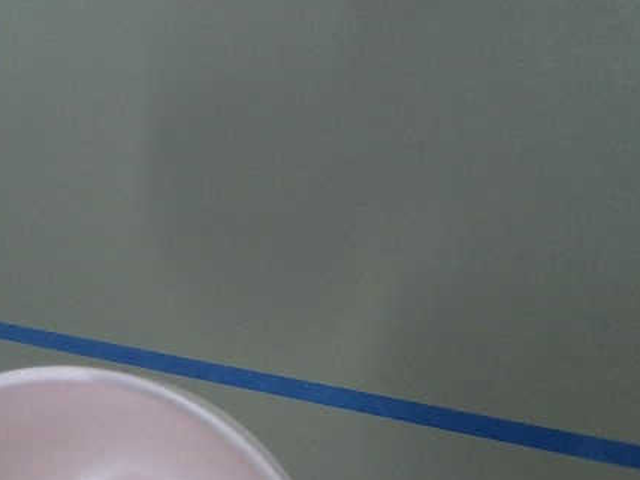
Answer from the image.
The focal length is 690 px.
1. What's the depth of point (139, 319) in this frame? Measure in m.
From the lens, point (139, 319) is about 0.375 m away.
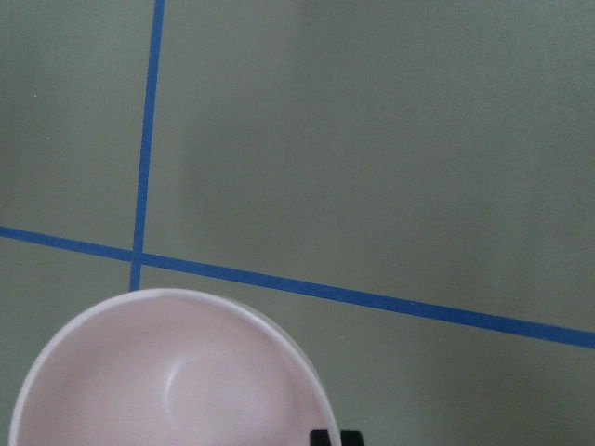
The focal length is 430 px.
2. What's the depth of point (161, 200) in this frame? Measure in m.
From the lens, point (161, 200) is about 0.366 m away.
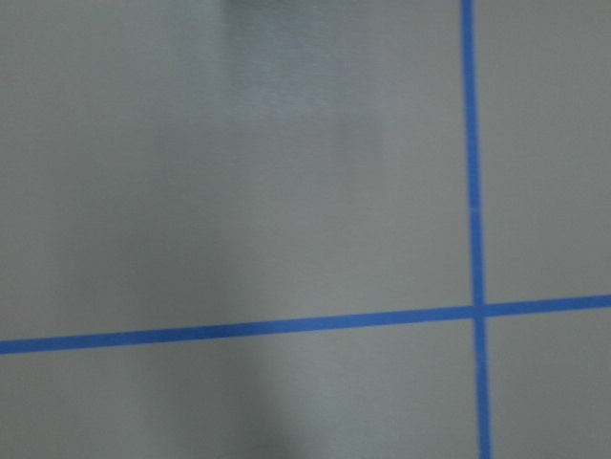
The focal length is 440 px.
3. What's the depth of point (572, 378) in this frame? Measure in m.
From the lens, point (572, 378) is about 0.345 m away.
